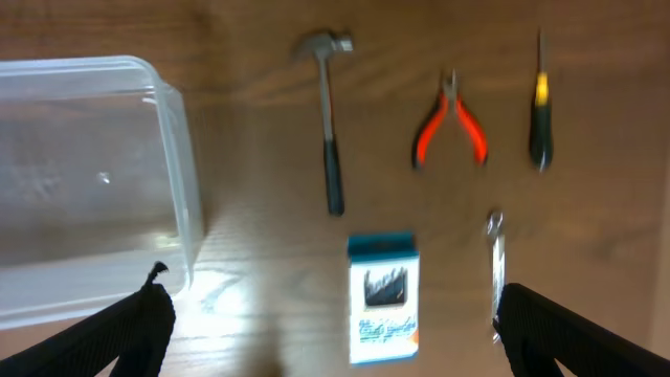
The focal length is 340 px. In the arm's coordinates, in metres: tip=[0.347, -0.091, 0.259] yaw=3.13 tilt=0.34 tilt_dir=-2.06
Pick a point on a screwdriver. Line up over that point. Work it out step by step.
Screwdriver: at (540, 146)
Where the gripper would land: (292, 188)
Gap right in the picture ~ 0.277 m
Gap up in the picture ~ 0.044 m
Picture right, in the arm's axes = (cos(yaw), sin(yaw)) = (cos(3.13), sin(3.13)) = (-1.000, 0.012)
Picture up, in the arm's axes = (-sin(yaw), cos(yaw)) = (-0.012, -1.000)
Move = gap right * picture right + gap up * picture up = 0.277 * (-1.000, 0.012) + 0.044 * (-0.012, -1.000) = (-0.278, -0.041) m
Goal = tip + move = (0.347, -0.091) + (-0.278, -0.041) = (0.069, -0.132) m
Distance to move = sqrt((-0.278)**2 + (-0.041)**2) = 0.281 m
Already lined up (within 0.02 m)? 0.281 >= 0.02, so no
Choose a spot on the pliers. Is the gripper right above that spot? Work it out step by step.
Pliers: at (450, 103)
Where the gripper would land: (292, 188)
Gap right in the picture ~ 0.172 m
Gap up in the picture ~ 0.090 m
Picture right, in the arm's axes = (cos(yaw), sin(yaw)) = (cos(3.13), sin(3.13)) = (-1.000, 0.012)
Picture up, in the arm's axes = (-sin(yaw), cos(yaw)) = (-0.012, -1.000)
Move = gap right * picture right + gap up * picture up = 0.172 * (-1.000, 0.012) + 0.090 * (-0.012, -1.000) = (-0.173, -0.088) m
Goal = tip + move = (0.347, -0.091) + (-0.173, -0.088) = (0.174, -0.179) m
Distance to move = sqrt((-0.173)**2 + (-0.088)**2) = 0.194 m
Lined up (within 0.02 m)? 0.194 >= 0.02, so no
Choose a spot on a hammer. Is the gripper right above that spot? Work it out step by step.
Hammer: at (321, 43)
Where the gripper would land: (292, 188)
Gap right in the picture ~ 0.031 m
Gap up in the picture ~ 0.146 m
Picture right, in the arm's axes = (cos(yaw), sin(yaw)) = (cos(3.13), sin(3.13)) = (-1.000, 0.012)
Picture up, in the arm's axes = (-sin(yaw), cos(yaw)) = (-0.012, -1.000)
Move = gap right * picture right + gap up * picture up = 0.031 * (-1.000, 0.012) + 0.146 * (-0.012, -1.000) = (-0.033, -0.146) m
Goal = tip + move = (0.347, -0.091) + (-0.033, -0.146) = (0.314, -0.237) m
Distance to move = sqrt((-0.033)**2 + (-0.146)**2) = 0.150 m
Lined up (within 0.02 m)? 0.150 >= 0.02, so no
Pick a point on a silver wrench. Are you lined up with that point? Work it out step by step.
Silver wrench: at (494, 223)
Where the gripper would land: (292, 188)
Gap right in the picture ~ 0.236 m
Gap up in the picture ~ -0.046 m
Picture right, in the arm's axes = (cos(yaw), sin(yaw)) = (cos(3.13), sin(3.13)) = (-1.000, 0.012)
Picture up, in the arm's axes = (-sin(yaw), cos(yaw)) = (-0.012, -1.000)
Move = gap right * picture right + gap up * picture up = 0.236 * (-1.000, 0.012) + (-0.046) * (-0.012, -1.000) = (-0.235, 0.049) m
Goal = tip + move = (0.347, -0.091) + (-0.235, 0.049) = (0.112, -0.042) m
Distance to move = sqrt((-0.235)**2 + 0.049**2) = 0.240 m
Lined up (within 0.02 m)? 0.240 >= 0.02, so no
